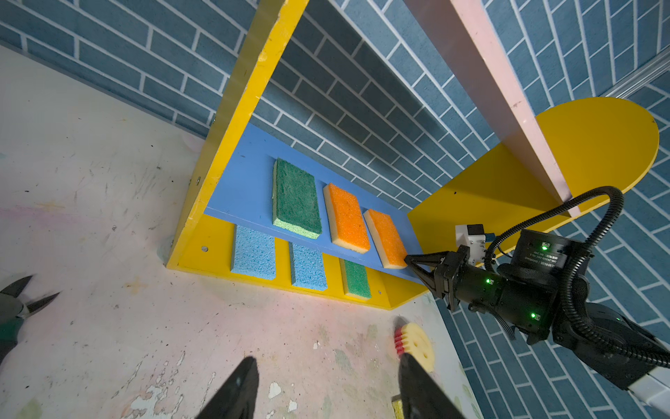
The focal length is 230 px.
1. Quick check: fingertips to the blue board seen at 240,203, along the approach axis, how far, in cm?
21.8
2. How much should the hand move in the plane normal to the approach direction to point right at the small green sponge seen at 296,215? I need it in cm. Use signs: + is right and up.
(-3.7, -4.2)
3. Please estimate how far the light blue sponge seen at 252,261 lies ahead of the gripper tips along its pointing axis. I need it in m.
0.279
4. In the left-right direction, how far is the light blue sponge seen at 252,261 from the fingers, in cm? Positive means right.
-12.3
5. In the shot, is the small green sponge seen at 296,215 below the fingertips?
no
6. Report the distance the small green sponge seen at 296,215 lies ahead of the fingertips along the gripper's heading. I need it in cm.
23.4
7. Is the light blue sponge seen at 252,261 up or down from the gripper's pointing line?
down
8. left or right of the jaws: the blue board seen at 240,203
left
